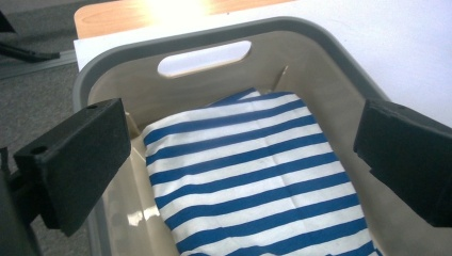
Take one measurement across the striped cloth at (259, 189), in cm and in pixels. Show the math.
True size ≈ 14.7 cm
Edge pixels: (165, 221), (339, 163)
Size in pixels = √((339 − 165)² + (221 − 163)²) = 183 px
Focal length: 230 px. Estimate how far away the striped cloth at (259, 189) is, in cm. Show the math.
Distance from the camera = focal length × true size ÷ size in pixels = 230 × 14.7 ÷ 183 = 18.5 cm
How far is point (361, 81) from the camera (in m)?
0.170
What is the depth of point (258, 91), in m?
0.248
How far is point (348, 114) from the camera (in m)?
0.188
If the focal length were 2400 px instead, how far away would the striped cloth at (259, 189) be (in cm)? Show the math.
Distance from the camera = focal length × true size ÷ size in pixels = 2400 × 14.7 ÷ 183 = 192.8 cm
